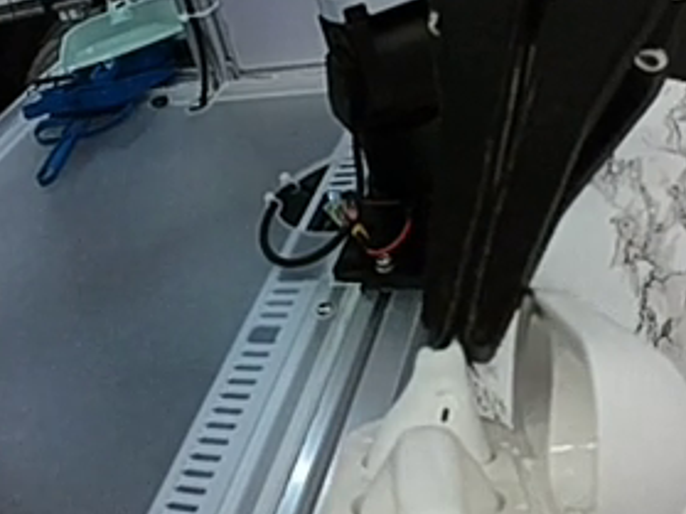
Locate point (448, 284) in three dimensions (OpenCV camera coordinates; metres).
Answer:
(0.014, 0.004, 0.110)

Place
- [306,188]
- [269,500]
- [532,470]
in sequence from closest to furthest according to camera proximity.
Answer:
[532,470]
[269,500]
[306,188]

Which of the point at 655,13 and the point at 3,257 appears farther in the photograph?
the point at 3,257

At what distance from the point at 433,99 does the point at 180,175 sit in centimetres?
26.8

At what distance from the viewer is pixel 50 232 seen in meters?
0.67

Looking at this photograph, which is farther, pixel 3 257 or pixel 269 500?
pixel 3 257

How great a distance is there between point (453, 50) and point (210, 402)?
392 millimetres

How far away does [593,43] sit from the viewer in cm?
10.4

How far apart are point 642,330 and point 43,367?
37.0 centimetres

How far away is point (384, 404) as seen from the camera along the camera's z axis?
0.44 metres

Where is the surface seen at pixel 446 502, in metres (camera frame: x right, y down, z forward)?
(0.009, 0.023, 0.078)

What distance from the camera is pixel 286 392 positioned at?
466 mm

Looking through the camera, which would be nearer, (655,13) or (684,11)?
(655,13)

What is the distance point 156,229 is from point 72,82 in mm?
309

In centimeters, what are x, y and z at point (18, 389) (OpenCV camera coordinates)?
(-20.9, 8.8, 51.9)

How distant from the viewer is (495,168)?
10.8cm

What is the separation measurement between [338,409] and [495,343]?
34.3cm

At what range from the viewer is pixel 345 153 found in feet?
2.15

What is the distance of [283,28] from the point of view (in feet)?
2.53

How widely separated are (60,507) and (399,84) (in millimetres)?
304

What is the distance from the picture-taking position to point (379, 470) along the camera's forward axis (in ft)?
0.29

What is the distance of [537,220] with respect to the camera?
0.355ft

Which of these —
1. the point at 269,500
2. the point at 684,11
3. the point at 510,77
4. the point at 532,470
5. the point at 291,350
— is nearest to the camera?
the point at 532,470
